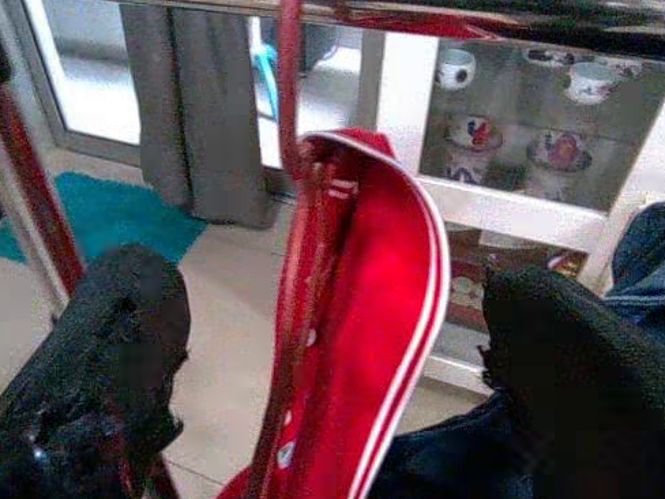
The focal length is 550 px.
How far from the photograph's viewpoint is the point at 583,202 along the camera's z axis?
26.57 inches

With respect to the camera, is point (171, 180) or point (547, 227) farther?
point (171, 180)

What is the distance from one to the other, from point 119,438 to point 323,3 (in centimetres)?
10.2

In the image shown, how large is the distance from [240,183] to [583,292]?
3.484 feet

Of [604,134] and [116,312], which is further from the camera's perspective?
[604,134]

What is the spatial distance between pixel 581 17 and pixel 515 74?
2.061ft

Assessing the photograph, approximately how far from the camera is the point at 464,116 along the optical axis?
725mm

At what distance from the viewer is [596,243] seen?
2.237 feet

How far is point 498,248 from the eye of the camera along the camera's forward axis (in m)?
0.79

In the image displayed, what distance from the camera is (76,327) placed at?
0.07 metres

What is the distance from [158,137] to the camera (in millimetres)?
1047

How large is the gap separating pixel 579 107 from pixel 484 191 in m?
0.15

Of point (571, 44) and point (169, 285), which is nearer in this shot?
point (169, 285)

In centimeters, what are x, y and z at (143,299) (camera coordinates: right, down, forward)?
(-2.8, 0.7, 8.0)

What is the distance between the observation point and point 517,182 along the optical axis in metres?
0.74

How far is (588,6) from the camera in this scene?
0.11m

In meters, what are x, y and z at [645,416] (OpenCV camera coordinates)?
(0.038, 0.020, 0.070)

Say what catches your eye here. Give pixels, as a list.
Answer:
- red hanger (292,56)
